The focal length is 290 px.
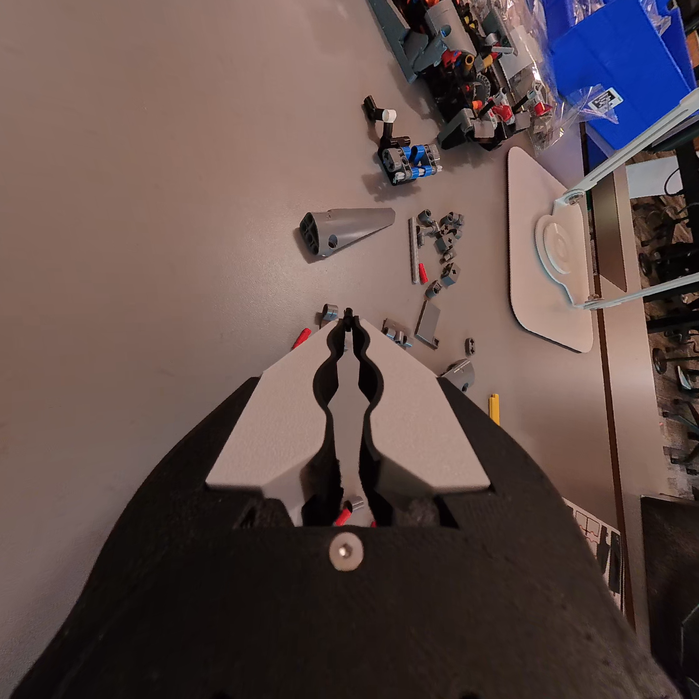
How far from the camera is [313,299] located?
0.186 m

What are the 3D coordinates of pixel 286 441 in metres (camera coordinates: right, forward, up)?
(-0.016, 0.073, -0.023)

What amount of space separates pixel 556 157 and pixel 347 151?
1.187 ft

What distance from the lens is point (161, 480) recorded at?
64 millimetres

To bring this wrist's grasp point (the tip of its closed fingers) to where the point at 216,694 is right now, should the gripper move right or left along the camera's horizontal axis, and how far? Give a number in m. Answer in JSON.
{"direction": "left", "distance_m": 0.017}

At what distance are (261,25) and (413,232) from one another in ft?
0.560

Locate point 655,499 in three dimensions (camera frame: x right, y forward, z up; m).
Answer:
(0.379, 0.364, -0.186)

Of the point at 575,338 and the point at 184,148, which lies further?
the point at 575,338

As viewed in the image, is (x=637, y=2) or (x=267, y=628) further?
(x=637, y=2)

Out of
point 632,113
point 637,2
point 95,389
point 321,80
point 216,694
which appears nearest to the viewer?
point 216,694

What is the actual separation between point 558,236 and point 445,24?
0.782ft

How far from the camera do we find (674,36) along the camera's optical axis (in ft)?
1.575

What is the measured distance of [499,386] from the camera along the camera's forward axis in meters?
0.267

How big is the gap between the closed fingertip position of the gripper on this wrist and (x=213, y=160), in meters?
0.123

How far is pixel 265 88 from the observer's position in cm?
19.2

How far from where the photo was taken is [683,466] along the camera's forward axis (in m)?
2.600

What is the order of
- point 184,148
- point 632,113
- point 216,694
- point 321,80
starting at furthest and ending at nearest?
point 632,113, point 321,80, point 184,148, point 216,694

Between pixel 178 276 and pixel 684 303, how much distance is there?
4.761m

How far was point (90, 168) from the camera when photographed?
0.452 ft

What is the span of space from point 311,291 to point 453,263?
0.133 m

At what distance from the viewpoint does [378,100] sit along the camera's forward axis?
0.244 meters

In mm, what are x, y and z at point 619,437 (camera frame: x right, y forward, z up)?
(342, 371, -112)

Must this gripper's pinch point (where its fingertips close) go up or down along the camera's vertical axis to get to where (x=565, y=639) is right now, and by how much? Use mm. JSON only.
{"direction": "down", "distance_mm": 55}

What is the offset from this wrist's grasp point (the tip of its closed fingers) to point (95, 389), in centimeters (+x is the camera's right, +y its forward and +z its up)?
(-11.0, -2.6, -3.2)

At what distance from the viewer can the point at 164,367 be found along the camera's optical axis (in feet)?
0.461

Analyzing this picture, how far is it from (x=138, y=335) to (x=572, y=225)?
48.6 centimetres

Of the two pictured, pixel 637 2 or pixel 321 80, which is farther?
pixel 637 2
